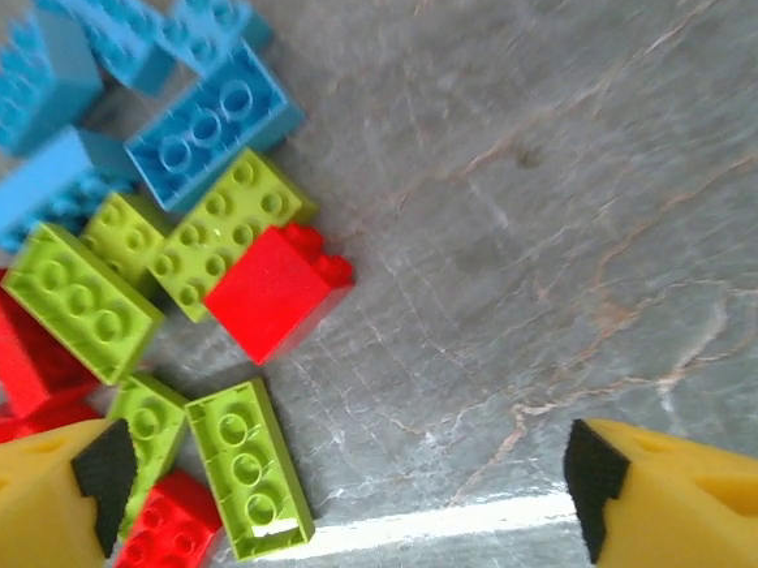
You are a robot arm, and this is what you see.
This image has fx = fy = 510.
### Would the gripper have to move left or right to meet the white strip?
Right

### Would the gripper have to move left or right to meet the lime brick?
Left

### To point directly at the white strip, which way does the arm need to shift in the wrist camera view, upward or downward?
Down

### would 3 centimetres of forward travel leave the gripper short of the white strip
Write 1 for yes and 0 for no.
1

### Find the depth of the lime brick. Answer in cm.
20.1 centimetres

